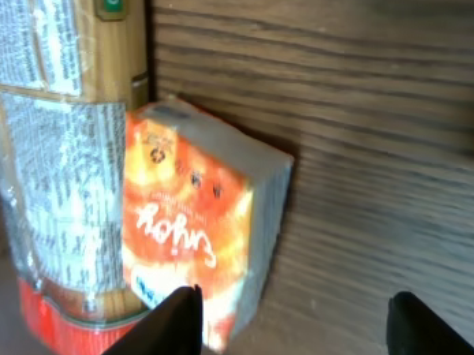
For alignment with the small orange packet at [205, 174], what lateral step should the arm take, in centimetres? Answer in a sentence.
In the left-right direction, the small orange packet is displaced from the claw by 2.7 cm left.

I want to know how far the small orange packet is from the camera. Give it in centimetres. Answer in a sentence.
The small orange packet appears at a camera distance of 13.1 cm.

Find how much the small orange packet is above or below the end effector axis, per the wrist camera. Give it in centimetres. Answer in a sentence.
The up/down offset of the small orange packet from the tool axis, in the gripper's frame, is 1.0 cm up.

